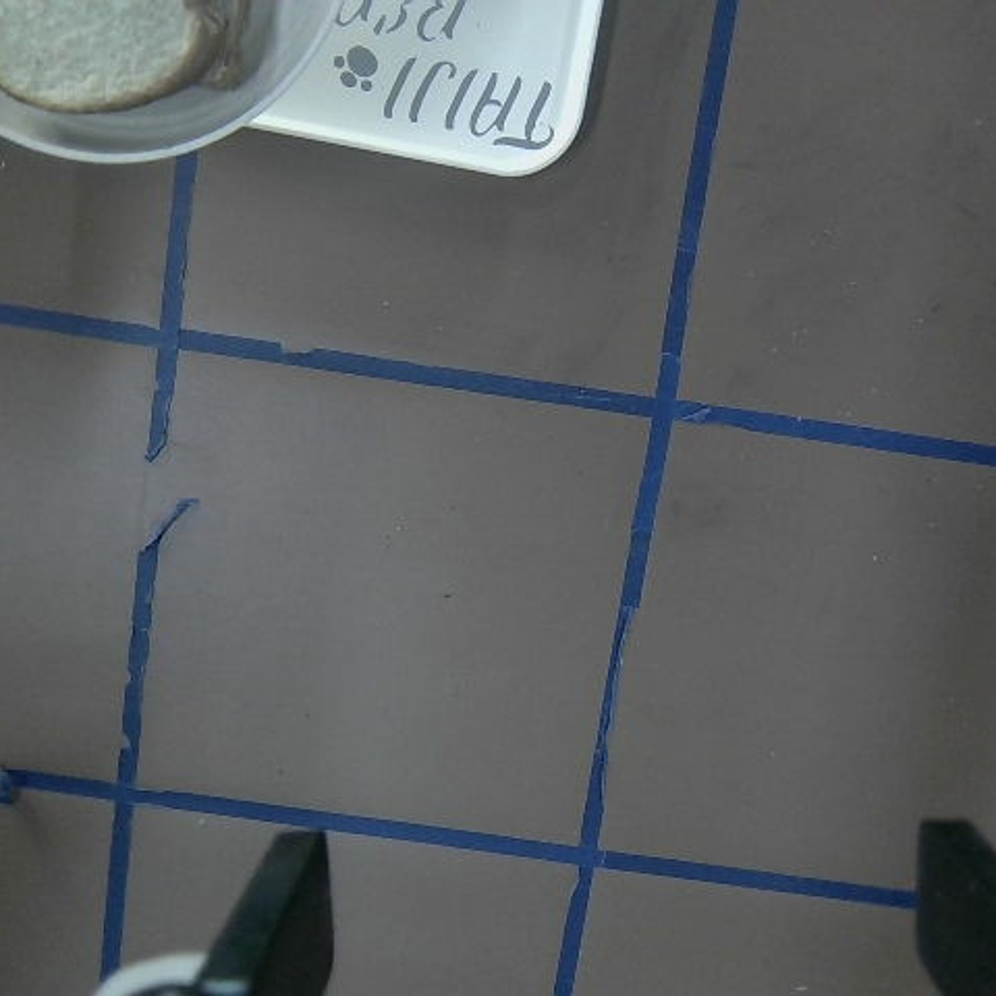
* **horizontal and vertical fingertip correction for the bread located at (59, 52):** 0.183m to the left, 0.193m up
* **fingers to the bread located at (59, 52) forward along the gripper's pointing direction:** 0.198m
